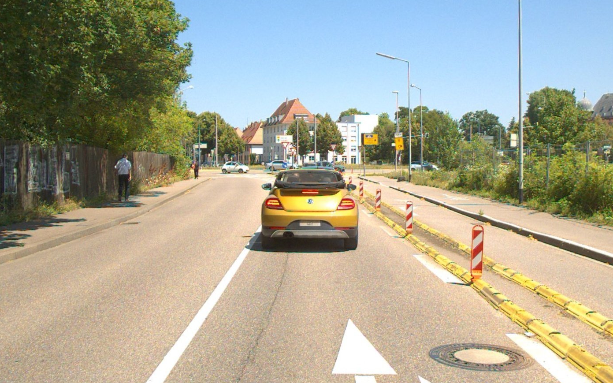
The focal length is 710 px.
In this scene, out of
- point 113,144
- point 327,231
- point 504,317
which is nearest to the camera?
point 504,317

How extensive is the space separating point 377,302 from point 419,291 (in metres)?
0.92

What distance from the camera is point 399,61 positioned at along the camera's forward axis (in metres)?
51.0

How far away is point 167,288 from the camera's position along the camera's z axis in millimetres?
9341

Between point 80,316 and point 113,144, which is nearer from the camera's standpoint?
point 80,316

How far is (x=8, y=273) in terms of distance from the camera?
35.9ft

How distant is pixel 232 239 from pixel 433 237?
14.6 feet

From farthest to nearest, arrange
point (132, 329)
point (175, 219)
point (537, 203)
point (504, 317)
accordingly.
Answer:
point (537, 203), point (175, 219), point (504, 317), point (132, 329)

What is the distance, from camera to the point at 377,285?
31.0ft

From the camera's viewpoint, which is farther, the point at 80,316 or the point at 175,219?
the point at 175,219

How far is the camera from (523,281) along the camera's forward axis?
379 inches

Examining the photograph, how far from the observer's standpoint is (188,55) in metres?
23.4

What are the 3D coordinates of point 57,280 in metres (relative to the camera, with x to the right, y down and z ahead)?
(-3.54, 1.20, 10.26)

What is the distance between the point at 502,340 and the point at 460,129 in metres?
69.3

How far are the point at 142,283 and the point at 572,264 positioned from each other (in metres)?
6.96

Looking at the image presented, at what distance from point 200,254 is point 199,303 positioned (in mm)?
4579

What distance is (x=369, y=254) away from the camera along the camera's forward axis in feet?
41.7

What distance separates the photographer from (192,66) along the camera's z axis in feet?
75.5

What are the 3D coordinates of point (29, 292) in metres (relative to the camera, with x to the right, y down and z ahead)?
(-3.55, 1.23, 9.28)

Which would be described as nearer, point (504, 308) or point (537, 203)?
point (504, 308)

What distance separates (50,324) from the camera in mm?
7374

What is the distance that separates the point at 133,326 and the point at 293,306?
1.79 meters

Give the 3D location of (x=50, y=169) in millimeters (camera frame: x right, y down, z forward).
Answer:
(-7730, -654, 21676)
